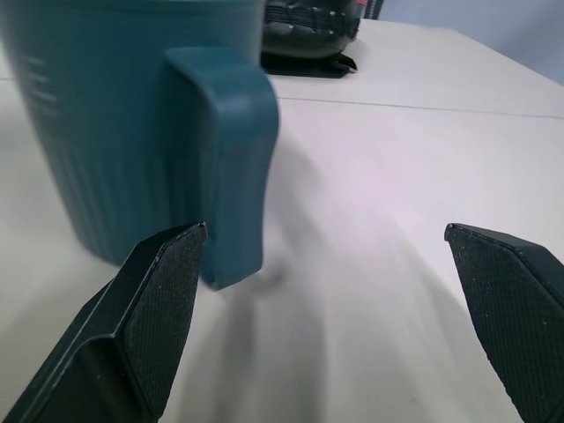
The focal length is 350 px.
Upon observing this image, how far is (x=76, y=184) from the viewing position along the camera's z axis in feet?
0.369

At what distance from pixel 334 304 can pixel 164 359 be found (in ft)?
0.265

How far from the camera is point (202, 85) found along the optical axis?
7.9 cm

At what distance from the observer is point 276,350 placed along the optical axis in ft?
0.390

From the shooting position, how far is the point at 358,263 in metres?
0.156

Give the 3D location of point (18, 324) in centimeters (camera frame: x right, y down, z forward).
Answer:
(-8.5, 3.7, 11.3)

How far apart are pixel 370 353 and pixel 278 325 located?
0.111 feet

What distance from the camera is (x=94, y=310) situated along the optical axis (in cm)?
6.0

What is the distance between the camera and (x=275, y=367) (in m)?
0.114

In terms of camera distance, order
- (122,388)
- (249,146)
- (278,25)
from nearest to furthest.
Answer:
(122,388), (249,146), (278,25)

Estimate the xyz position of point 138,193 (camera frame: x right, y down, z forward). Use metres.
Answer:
(-0.044, -0.006, 0.111)

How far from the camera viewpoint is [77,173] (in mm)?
108

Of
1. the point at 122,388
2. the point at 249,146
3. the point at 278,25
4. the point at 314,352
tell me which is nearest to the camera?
the point at 122,388

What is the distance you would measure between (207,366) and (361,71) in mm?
360

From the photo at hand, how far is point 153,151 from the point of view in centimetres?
10.1

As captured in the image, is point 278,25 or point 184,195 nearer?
point 184,195

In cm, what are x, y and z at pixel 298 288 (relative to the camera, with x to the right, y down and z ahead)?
(0.8, 3.1, 14.0)

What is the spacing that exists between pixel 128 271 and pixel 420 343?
0.359 ft

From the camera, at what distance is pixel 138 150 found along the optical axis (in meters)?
0.100

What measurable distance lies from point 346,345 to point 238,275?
46 mm

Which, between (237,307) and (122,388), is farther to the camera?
(237,307)

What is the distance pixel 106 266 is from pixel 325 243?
0.094 metres
